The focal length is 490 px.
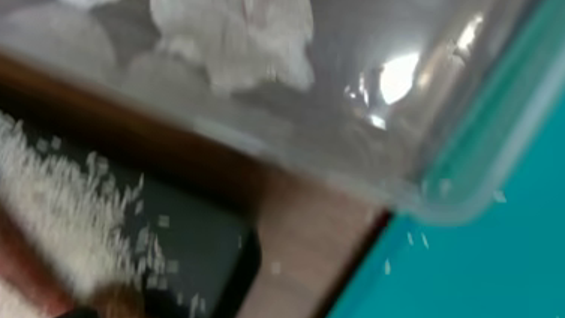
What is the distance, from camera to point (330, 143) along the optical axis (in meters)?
0.27

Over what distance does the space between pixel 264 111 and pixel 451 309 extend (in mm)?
165

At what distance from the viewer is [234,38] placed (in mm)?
259

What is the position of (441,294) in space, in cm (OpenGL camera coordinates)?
(9.7, -8.3, -28.7)

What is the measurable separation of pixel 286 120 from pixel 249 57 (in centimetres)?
3.9

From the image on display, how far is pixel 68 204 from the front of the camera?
28.7 cm

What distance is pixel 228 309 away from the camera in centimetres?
29.6

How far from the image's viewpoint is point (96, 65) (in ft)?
0.88

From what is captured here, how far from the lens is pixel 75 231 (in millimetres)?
290

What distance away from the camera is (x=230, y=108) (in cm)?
27.1

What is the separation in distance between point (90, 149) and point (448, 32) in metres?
0.20

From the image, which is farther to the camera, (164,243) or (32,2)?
(164,243)

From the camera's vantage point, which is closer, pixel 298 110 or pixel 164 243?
pixel 298 110

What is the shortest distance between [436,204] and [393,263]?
0.400 feet

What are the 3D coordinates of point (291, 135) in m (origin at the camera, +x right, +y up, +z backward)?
(0.006, 0.013, -0.272)

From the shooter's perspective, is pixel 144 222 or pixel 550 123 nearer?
pixel 550 123

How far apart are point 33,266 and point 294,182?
0.496 ft

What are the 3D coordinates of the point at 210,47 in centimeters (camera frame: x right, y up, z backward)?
(-3.7, 5.8, -26.1)

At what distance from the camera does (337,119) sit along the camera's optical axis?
266 millimetres

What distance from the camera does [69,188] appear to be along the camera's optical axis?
0.28 m

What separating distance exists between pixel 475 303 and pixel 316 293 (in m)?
0.10
